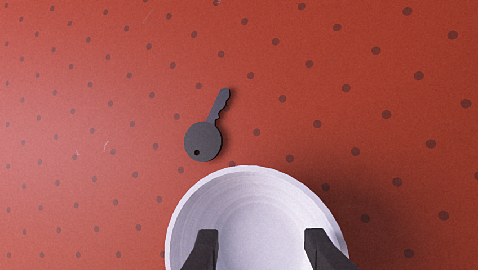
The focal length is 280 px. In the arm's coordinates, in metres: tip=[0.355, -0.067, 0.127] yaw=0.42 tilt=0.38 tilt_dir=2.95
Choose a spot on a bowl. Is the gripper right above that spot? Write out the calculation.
Bowl: at (250, 220)
Where the gripper would land: (274, 223)
Offset right in the image ≈ -0.014 m
Offset up in the image ≈ 0.001 m
Image right, in the arm's axes = (cos(yaw), sin(yaw)) = (cos(0.42), sin(0.42)) = (0.913, 0.408)
Image up, in the arm's axes = (-sin(yaw), cos(yaw)) = (-0.408, 0.913)
Move = offset right · image right + offset up · image up = -0.014 · (0.913, 0.408) + 0.001 · (-0.408, 0.913) = (-0.013, -0.005) m
Goal = tip + move = (0.355, -0.067) + (-0.013, -0.005) = (0.342, -0.072) m
Distance to move = √((-0.013)² + (-0.005)²) = 0.014 m
Lined up (within 0.02 m)? 0.014 < 0.02, so yes
